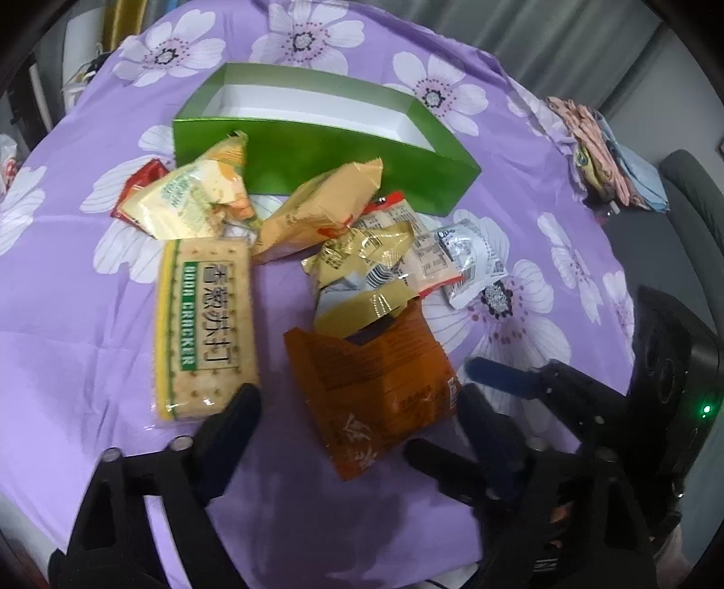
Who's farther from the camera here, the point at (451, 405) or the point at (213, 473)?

The point at (451, 405)

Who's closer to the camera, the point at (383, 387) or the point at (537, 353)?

The point at (383, 387)

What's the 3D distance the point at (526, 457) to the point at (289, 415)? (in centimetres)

About 11 cm

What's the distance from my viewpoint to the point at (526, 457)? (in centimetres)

About 6 cm

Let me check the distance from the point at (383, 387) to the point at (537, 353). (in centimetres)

About 19 cm

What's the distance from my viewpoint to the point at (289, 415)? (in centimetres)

About 13 cm

